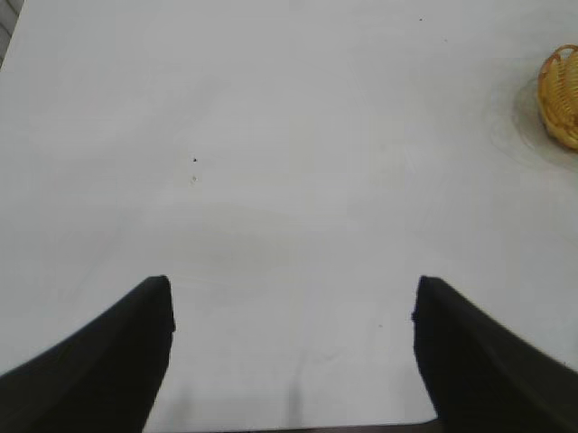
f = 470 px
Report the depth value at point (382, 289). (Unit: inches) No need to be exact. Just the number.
15
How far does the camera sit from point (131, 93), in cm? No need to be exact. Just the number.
48
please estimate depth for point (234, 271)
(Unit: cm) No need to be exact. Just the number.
40
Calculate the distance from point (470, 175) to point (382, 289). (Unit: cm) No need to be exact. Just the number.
14
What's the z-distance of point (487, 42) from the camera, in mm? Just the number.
518
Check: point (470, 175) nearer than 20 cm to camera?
nope
